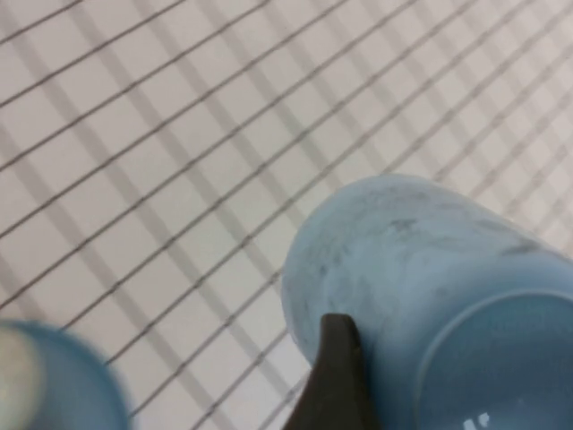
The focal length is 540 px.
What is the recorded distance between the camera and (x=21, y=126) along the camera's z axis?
16.66 inches

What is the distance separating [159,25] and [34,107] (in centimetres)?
13.3

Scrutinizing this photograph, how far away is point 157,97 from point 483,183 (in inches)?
13.84

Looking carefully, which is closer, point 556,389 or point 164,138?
point 556,389

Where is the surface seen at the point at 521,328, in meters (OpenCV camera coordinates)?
(0.041, 0.018, 0.095)

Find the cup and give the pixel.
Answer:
(421, 270)

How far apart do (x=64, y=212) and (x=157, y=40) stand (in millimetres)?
176

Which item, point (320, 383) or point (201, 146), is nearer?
point (320, 383)

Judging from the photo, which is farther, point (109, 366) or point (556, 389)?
point (109, 366)

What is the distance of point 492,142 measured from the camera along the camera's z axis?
1.989ft

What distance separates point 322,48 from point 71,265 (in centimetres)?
32.0

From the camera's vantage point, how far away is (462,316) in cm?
9.5

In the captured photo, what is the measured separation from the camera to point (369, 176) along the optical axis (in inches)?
21.01

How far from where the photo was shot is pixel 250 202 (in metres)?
0.479

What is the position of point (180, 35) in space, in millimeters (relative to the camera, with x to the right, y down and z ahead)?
(-93, -169, 492)

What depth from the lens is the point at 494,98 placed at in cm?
62.2

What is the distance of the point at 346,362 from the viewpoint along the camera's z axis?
9.0 cm

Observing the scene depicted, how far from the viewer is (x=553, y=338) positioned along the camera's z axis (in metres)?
0.095
